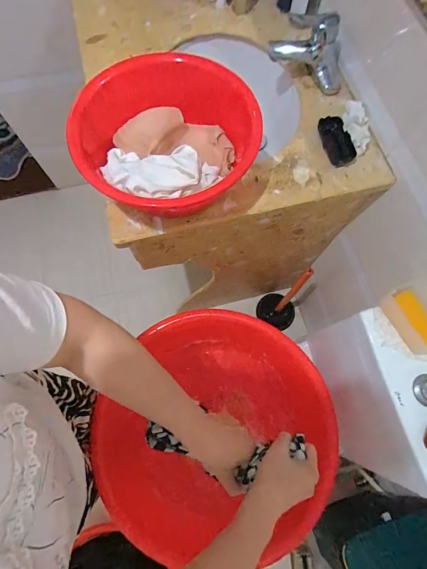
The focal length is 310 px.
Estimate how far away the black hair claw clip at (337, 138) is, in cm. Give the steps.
Endpoints: (326, 116), (345, 166)
Physical span ≈ 11.1 cm
Span in pixels = √((345 - 326)² + (166 - 116)²) = 53 px
Distance from the camera = focal length × physical span / span in pixels = 310 × 11.1 / 53 = 64.9 cm
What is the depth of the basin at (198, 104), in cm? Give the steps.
Endpoints: (65, 134), (262, 134)
Physical span ≈ 36.5 cm
Span in pixels = 262 - 65 = 197 px
Distance from the camera = focal length × physical span / span in pixels = 310 × 36.5 / 197 = 57.4 cm
